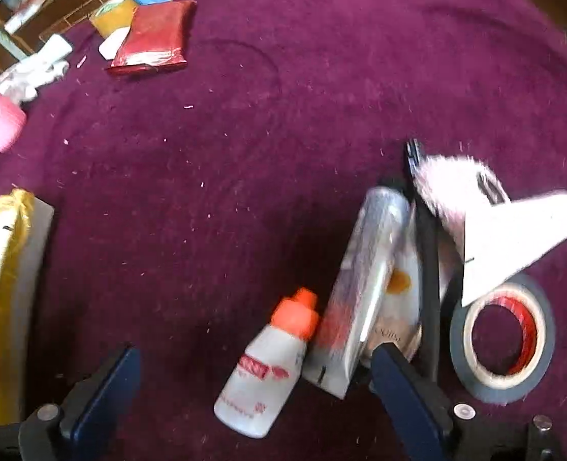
From point (486,225), how far is point (294,157)?
1: 5.5 cm
2: 11.9 cm
-> 2: 11.9 cm
Work out how far point (105,84) is from the camera's viewpoint.
1: 44.1 cm
2: 30.1 cm
-> 2: 30.1 cm
Guess how far point (486,225) is from the lens.
1: 3.2 cm
2: 10.9 cm
3: 1.7 cm
4: 5.9 cm
-> 2: 10.9 cm
